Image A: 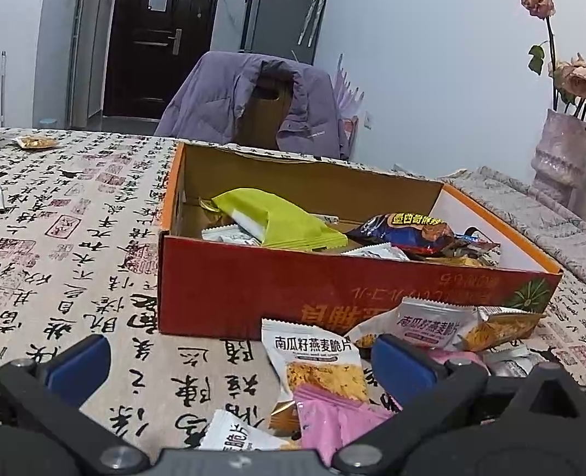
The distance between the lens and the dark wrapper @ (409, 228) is 0.39 m.
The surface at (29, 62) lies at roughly 2.11 m from the camera.
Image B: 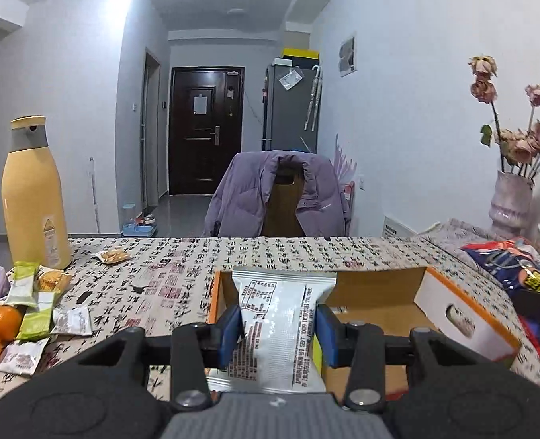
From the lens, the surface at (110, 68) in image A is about 4.10 m away.
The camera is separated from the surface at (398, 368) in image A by 0.12 m.
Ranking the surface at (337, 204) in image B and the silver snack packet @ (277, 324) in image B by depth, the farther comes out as the surface at (337, 204) in image B.
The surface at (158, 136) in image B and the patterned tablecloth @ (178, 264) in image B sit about 3.92 m from each other.
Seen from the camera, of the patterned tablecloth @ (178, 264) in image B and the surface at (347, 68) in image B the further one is the surface at (347, 68) in image B.
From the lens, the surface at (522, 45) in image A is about 1.02 m away.
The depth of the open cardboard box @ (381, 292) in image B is 0.43 m.
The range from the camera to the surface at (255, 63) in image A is 1.21 m.
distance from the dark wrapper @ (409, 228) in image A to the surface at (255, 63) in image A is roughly 1.01 m
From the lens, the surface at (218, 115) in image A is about 1.22 m away.
